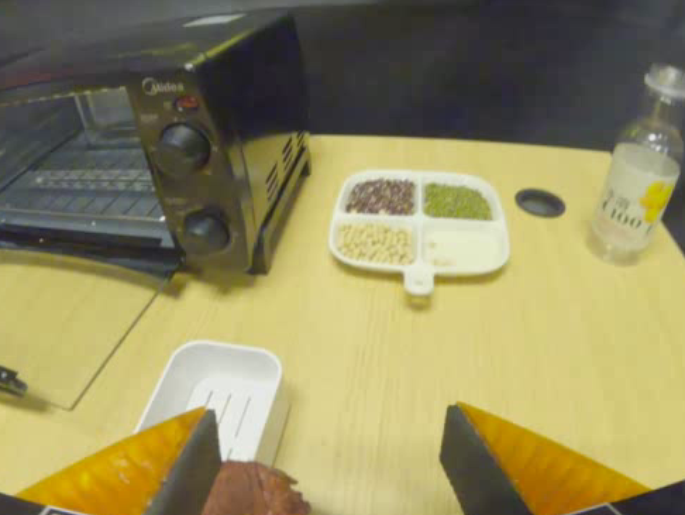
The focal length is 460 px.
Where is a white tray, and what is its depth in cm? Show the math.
Position in the image: (463, 247)
Edges: (330, 228), (508, 238)
Apparent span = √((508 − 330)² + (238 − 228)²) = 178 px
Physical span ≈ 16.1 cm
Distance from the camera = focal length × physical span ÷ apparent span = 460 × 16.1 ÷ 178 = 41.6 cm
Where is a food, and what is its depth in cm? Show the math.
Position in the image: (374, 243)
Edges: (337, 239), (414, 247)
Apparent span = √((414 − 337)² + (247 − 239)²) = 77 px
Physical span ≈ 6.7 cm
Distance from the camera = focal length × physical span ÷ apparent span = 460 × 6.7 ÷ 77 = 40.0 cm
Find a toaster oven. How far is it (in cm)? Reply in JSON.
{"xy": [117, 151], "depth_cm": 49.3}
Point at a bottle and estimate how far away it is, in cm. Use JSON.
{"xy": [650, 144], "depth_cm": 28.6}
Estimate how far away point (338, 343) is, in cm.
31.9
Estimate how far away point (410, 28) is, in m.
0.564
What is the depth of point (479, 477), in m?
0.102
